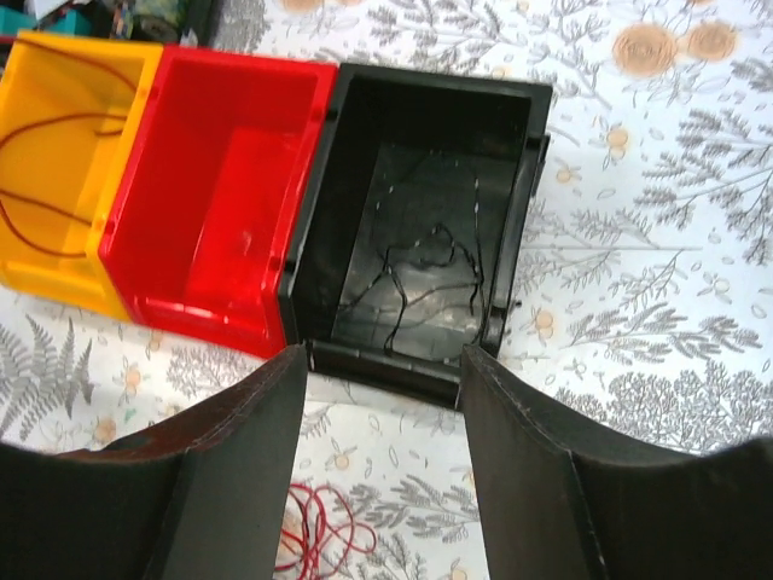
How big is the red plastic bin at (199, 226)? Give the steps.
Physical span ≈ 17.9 cm
Edges: (185, 333), (238, 54)
Span in the image = √((238 − 185)² + (333 − 54)²) = 284 px
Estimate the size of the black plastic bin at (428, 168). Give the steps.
Physical span ≈ 17.9 cm
Edges: (373, 384), (447, 76)
Span in the image = √((447 − 373)² + (384 − 76)²) = 317 px
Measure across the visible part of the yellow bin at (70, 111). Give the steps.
Physical span ≈ 18.1 cm
Edges: (51, 299), (84, 39)
Span in the image = √((84 − 51)² + (299 − 39)²) = 262 px
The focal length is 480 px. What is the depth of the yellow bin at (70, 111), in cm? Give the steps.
Distance from the camera = focal length × physical span / span in the image = 480 × 18.1 / 262 = 33.2 cm
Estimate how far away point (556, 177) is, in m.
0.32
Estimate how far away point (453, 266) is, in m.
0.32
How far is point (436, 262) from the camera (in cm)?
31.9
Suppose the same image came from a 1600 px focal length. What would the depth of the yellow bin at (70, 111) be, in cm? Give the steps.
Distance from the camera = focal length × physical span / span in the image = 1600 × 18.1 / 262 = 110.5 cm
